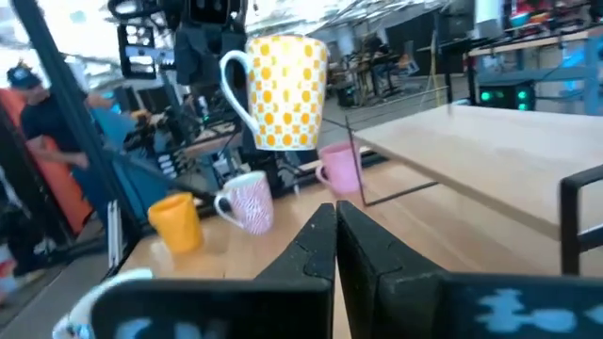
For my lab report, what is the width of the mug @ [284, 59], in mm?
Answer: 97 millimetres.
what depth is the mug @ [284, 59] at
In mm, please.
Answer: 279 millimetres.
